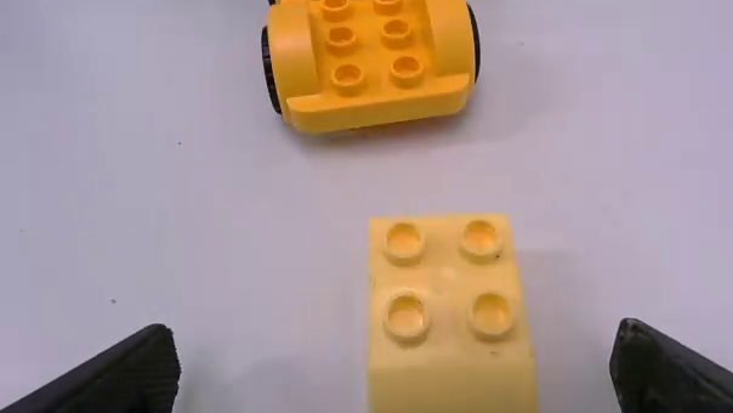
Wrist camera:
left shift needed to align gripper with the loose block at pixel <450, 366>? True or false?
False.
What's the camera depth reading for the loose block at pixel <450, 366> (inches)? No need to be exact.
3 inches.
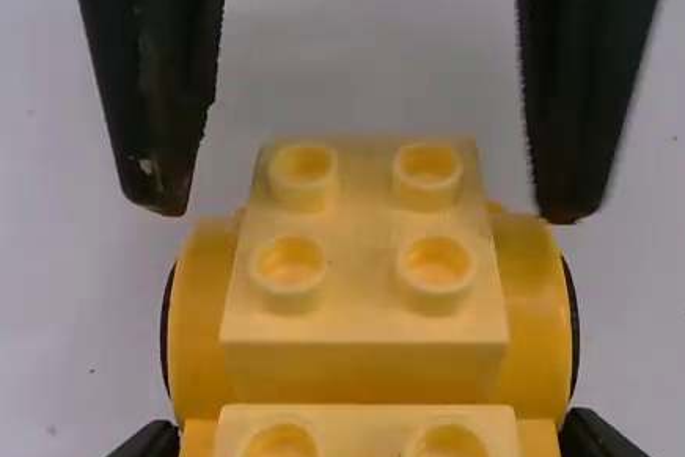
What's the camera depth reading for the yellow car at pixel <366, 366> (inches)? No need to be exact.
3 inches.
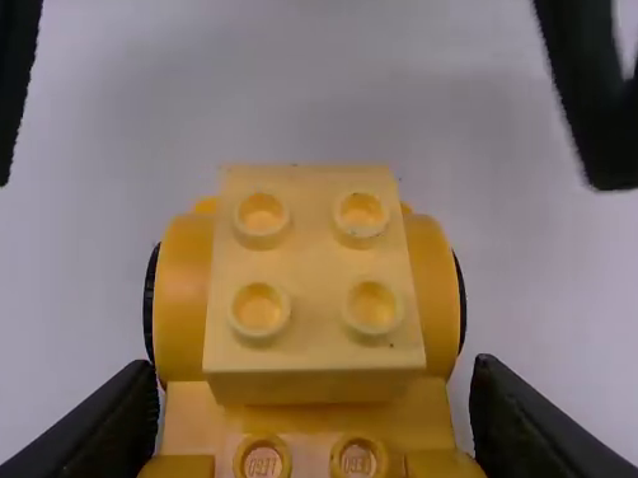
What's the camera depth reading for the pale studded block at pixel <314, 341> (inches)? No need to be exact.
3 inches.
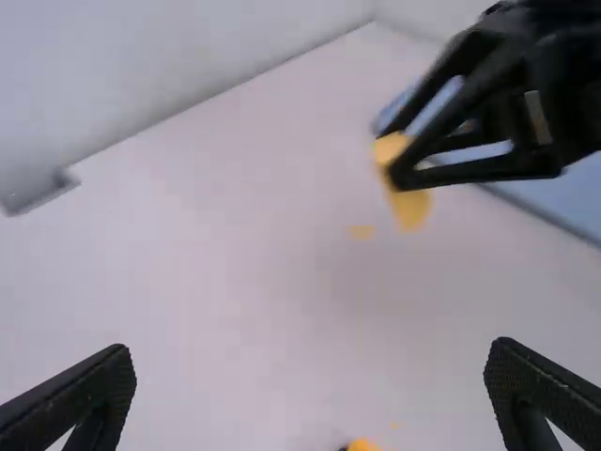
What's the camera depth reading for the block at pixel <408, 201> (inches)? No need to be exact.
8 inches.
